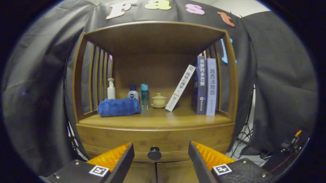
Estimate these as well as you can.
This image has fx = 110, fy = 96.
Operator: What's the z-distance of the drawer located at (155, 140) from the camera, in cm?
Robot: 27.8 cm.
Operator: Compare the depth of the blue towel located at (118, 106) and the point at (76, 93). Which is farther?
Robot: The blue towel located at (118, 106).
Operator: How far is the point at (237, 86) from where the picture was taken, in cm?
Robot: 30.3 cm.
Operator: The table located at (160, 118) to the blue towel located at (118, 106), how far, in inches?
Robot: 6.4 in.
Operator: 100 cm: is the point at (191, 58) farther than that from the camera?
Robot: No.
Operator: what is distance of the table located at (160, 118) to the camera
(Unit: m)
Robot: 0.371 m.
